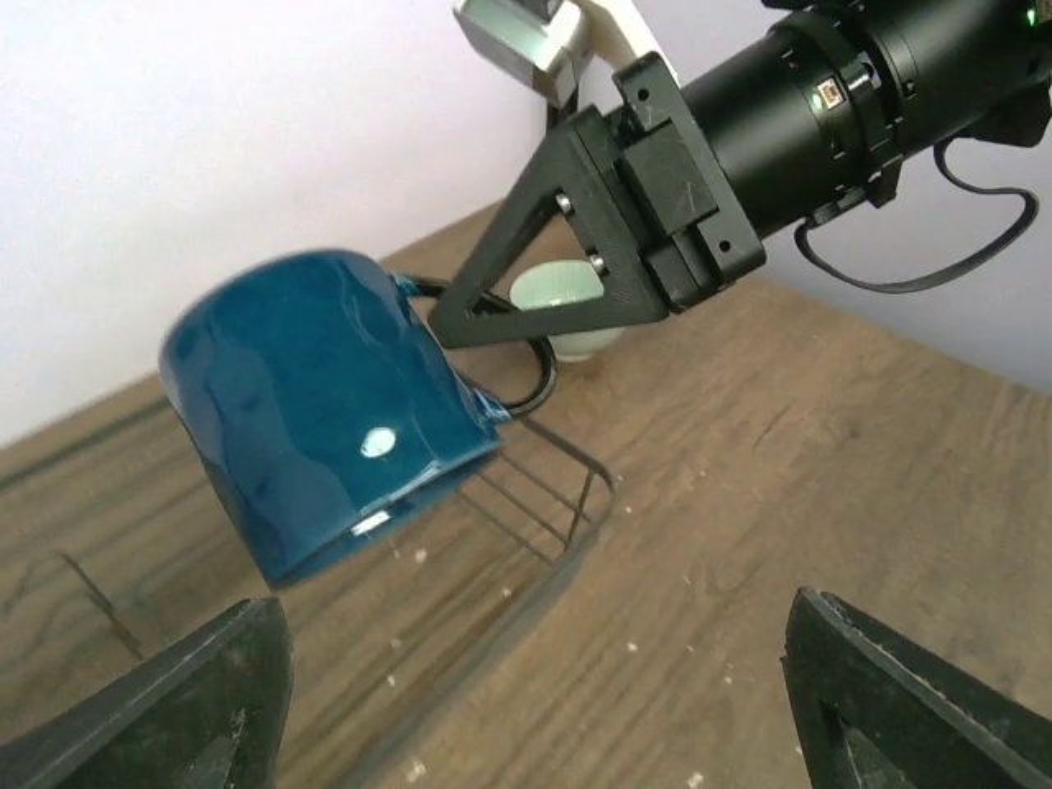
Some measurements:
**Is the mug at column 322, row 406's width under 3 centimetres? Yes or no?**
No.

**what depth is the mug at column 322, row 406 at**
About 17.8 centimetres.

